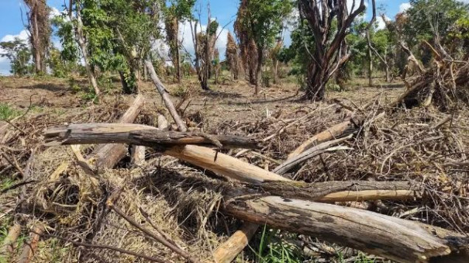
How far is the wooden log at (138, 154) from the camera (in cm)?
396.9
